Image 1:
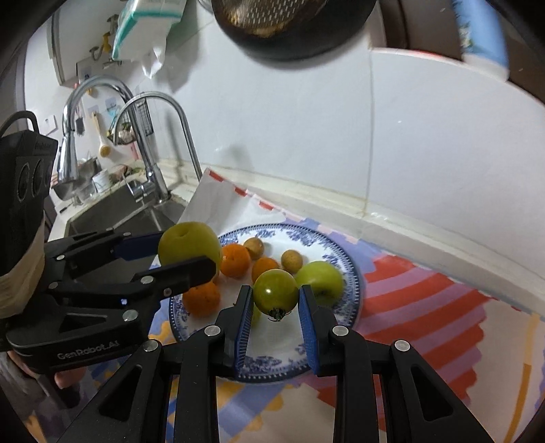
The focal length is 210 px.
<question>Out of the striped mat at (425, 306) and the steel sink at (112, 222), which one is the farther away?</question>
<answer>Farther: the steel sink</answer>
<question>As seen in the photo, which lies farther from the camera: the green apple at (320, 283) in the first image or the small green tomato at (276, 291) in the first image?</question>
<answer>Probably the green apple.</answer>
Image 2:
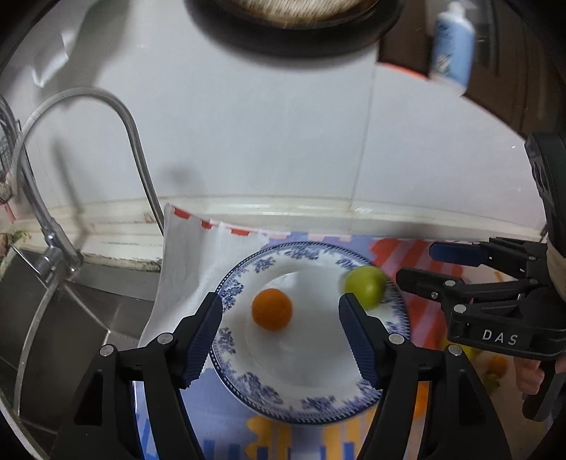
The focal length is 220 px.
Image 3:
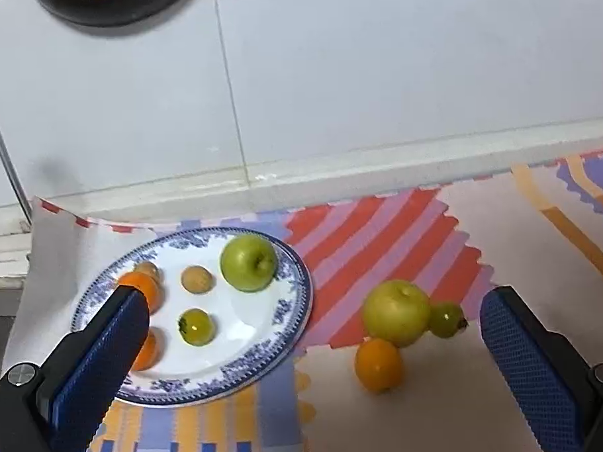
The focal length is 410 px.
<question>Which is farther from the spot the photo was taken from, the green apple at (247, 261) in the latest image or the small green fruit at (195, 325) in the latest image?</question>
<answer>the green apple</answer>
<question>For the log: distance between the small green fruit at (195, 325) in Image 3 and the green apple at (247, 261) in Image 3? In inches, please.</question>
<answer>The distance is about 2.8in.</answer>
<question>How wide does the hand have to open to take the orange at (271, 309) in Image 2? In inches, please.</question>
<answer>1.5in</answer>
